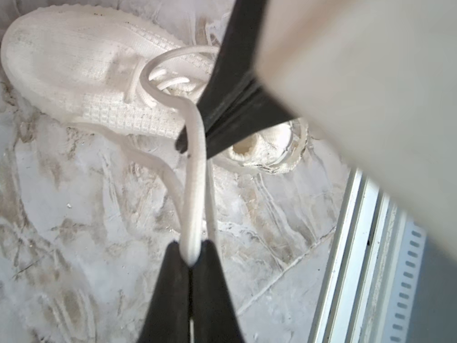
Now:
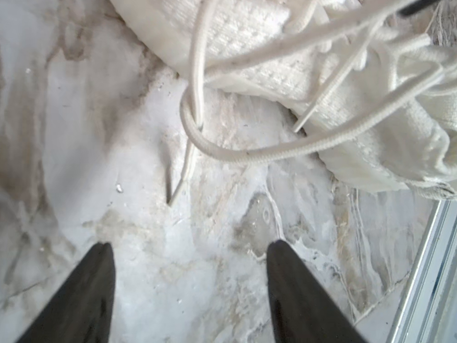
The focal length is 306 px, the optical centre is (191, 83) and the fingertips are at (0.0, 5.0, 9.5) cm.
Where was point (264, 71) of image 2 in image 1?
[127, 123]
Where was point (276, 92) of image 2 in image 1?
[143, 132]
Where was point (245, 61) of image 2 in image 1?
[113, 122]
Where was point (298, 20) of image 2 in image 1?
[131, 96]
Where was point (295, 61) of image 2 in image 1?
[142, 115]
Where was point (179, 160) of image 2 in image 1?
[105, 182]
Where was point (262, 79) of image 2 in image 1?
[129, 128]
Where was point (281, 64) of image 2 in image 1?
[135, 118]
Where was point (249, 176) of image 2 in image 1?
[159, 182]
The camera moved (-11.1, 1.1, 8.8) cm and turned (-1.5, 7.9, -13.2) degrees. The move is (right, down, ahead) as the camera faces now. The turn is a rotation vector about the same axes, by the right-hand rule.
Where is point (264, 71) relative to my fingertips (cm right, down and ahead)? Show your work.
Same point in image 1: (127, 123)
Lens distortion: small
Without the rotation = (127, 123) rotated by (1.5, -7.9, 13.2) degrees = (75, 95)
Parallax in x = 75 - 264 = -189 px
Pixels from centre = 75 - 191 = -116 px
Depth = (focal length * move right - pixels from centre * move ahead) / parallax = (306 * (-11.1) - (-116) * 8.8) / (-189) = (-3396.6 - (-1020.8)) / (-189) = -2375.8 / (-189) = 12.6 cm
Right of the camera = (x - centre x) * depth / focal length = (264 - 191) * 12.6 / 306 = 3.0 cm
Down from the camera = (y - centre y) * depth / focal length = (71 - 83) * 12.6 / 306 = -0.5 cm
From the fingertips = (right, down, depth) - fingertips = (3.0, -0.5, 12.6) - (0.0, 5.0, 9.5) = (3.0, -5.5, 3.1) cm
Between the fingers? no
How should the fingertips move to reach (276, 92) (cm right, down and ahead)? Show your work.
Same point in image 1: (143, 132)
Lens distortion: small
Without the rotation = (143, 132) rotated by (1.5, -7.9, 13.2) degrees = (90, 108)
Parallax in x = 90 - 276 = -186 px
Pixels from centre = 90 - 191 = -101 px
Depth = (focal length * move right - pixels from centre * move ahead) / parallax = (306 * (-11.1) - (-101) * 8.8) / (-186) = (-3396.6 - (-888.8)) / (-186) = -2507.8 / (-186) = 13.5 cm
Right of the camera = (x - centre x) * depth / focal length = (276 - 191) * 13.5 / 306 = 3.8 cm
Down from the camera = (y - centre y) * depth / focal length = (92 - 83) * 13.5 / 306 = 0.4 cm
From the fingertips = (right, down, depth) - fingertips = (3.8, 0.4, 13.5) - (0.0, 5.0, 9.5) = (3.8, -4.6, 4.0) cm
Between the fingers? no
